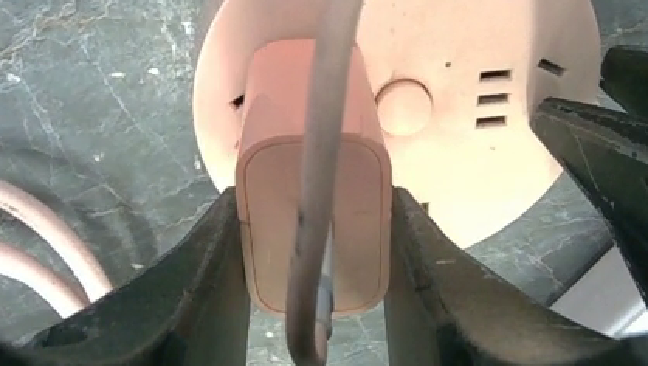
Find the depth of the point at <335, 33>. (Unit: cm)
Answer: 14.4 cm
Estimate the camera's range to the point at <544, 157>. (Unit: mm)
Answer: 174 mm
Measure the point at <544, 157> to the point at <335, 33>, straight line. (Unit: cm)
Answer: 6.8 cm
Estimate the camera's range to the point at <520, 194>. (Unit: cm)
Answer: 18.1 cm
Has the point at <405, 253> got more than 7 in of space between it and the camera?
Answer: No
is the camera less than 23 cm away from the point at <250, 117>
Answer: Yes
